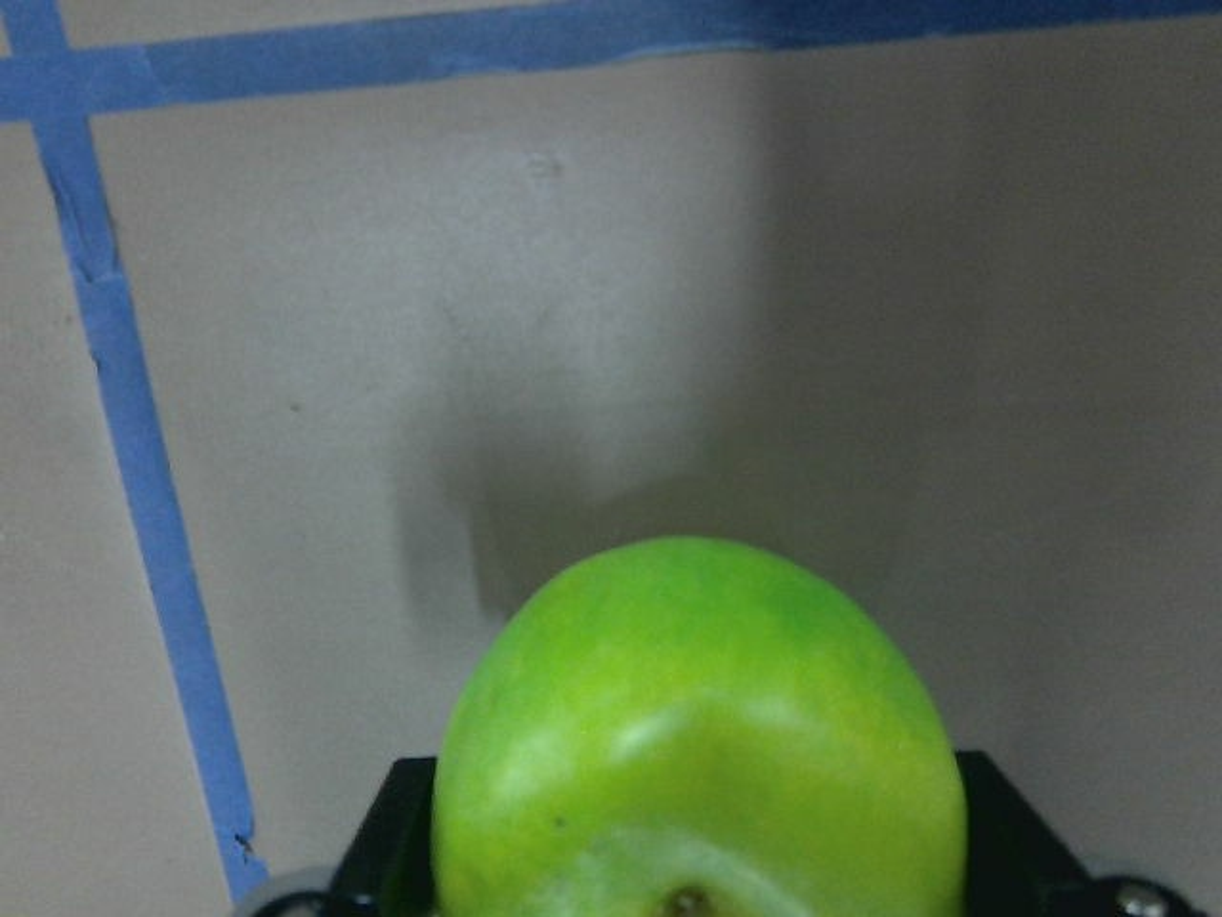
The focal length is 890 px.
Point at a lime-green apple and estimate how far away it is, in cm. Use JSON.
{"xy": [690, 736], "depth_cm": 11.3}
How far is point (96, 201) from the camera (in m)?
0.149
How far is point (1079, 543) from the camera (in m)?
0.164
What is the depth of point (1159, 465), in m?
0.158
